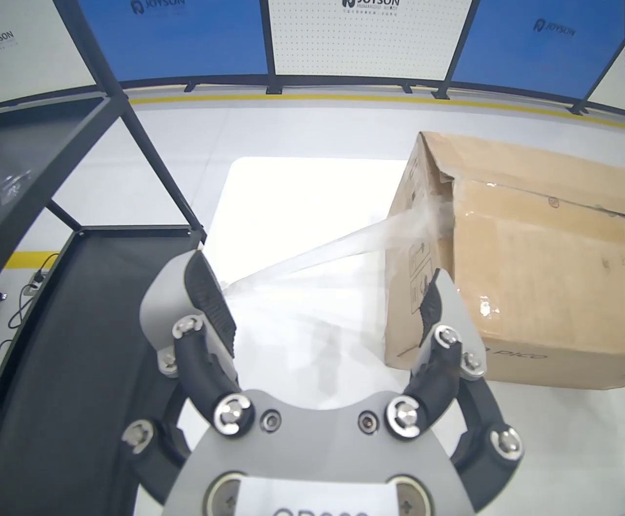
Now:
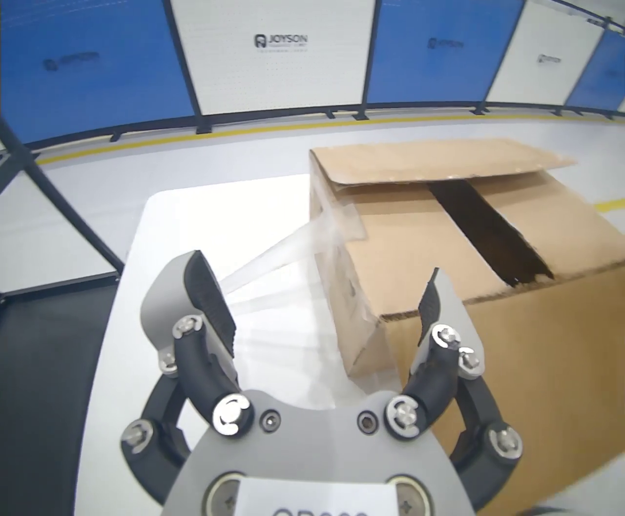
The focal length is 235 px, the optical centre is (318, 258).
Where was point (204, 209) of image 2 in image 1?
[284, 182]
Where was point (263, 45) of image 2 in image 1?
[351, 4]
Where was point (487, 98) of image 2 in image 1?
[589, 98]
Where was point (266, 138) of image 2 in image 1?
[335, 106]
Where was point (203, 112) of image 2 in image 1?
[276, 72]
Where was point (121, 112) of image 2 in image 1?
[199, 63]
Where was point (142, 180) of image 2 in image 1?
[210, 135]
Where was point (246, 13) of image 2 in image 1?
out of view
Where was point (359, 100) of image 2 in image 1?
[443, 77]
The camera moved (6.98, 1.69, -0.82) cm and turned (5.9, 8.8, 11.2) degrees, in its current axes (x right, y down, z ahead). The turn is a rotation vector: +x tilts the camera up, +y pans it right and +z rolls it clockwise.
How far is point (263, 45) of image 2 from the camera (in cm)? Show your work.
In image 1: (351, 4)
Lens distortion: too large to triangulate
Depth ~ 170.0 cm
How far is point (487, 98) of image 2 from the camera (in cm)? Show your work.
In image 1: (589, 98)
Lens distortion: too large to triangulate
Depth ~ 244.9 cm
